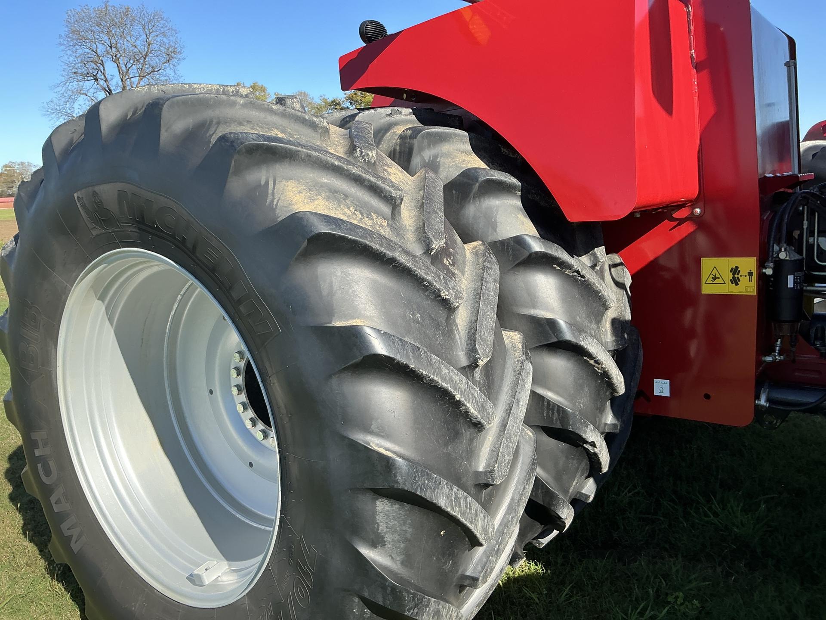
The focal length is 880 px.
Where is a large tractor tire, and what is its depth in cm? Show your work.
Position in the image: (537, 303)
Endpoints: (454, 115), (606, 475)
Span in the image = sqrt((606 - 454)^2 + (475 - 115)^2) = 391 px
True span: about 138.0 cm
Depth = focal length * true span / span in the image = 880 * 138.0 / 391 = 310.6 cm
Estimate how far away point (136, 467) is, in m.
3.57
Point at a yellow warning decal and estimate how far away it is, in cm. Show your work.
Position in the image: (730, 276)
Endpoints: (703, 274), (756, 277)
Span in the image = sqrt((756 - 703)^2 + (277 - 274)^2) = 53 px
True span: about 20.0 cm
Depth = focal length * true span / span in the image = 880 * 20.0 / 53 = 332.1 cm
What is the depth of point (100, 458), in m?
3.51
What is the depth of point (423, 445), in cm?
255.6
